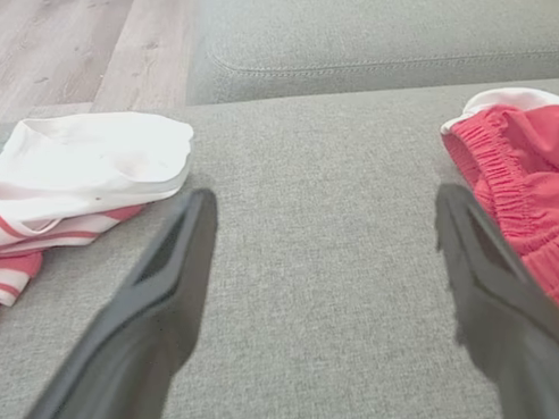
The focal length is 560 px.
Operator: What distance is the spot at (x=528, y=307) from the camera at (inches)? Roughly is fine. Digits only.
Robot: 3
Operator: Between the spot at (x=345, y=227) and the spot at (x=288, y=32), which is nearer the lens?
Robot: spot at (x=345, y=227)
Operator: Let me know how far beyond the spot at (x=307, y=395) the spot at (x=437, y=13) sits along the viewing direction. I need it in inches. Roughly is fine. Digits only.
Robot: 16
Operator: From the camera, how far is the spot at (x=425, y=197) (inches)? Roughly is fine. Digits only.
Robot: 13
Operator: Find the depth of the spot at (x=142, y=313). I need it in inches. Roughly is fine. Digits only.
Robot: 3
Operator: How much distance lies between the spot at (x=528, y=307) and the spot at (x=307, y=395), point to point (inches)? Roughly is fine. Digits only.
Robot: 7
